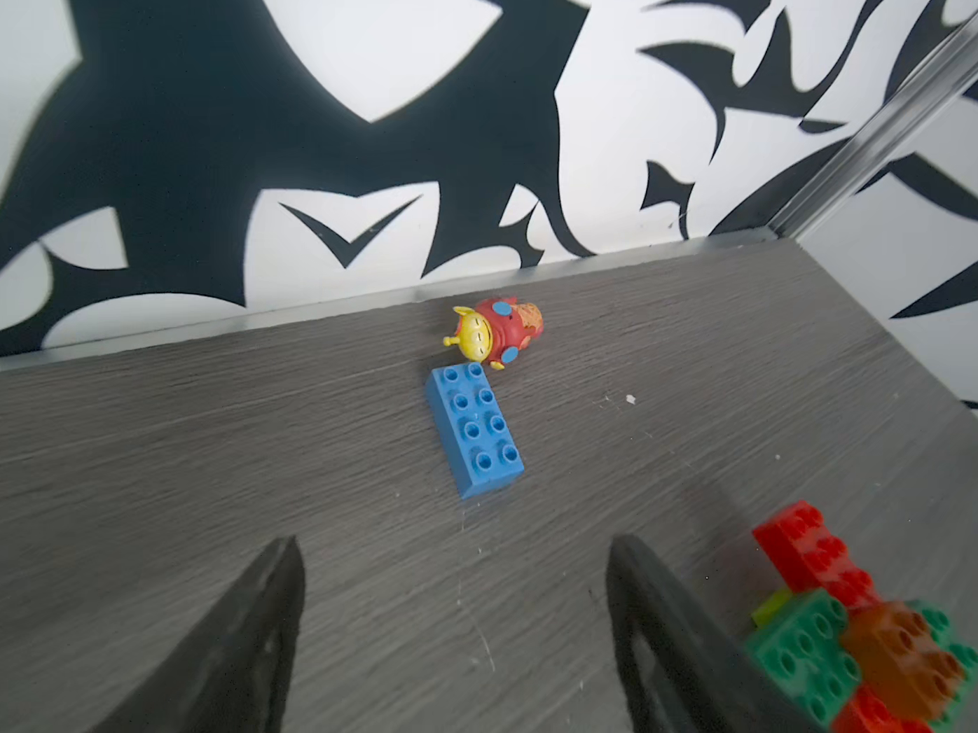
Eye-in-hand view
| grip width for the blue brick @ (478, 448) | 3.6 cm |
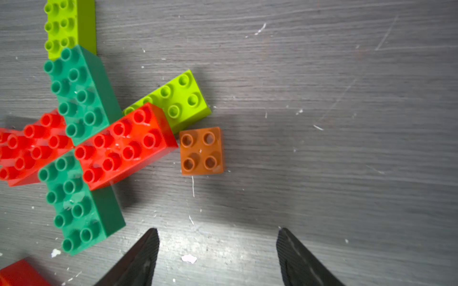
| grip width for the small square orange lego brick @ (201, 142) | 3.2 cm |
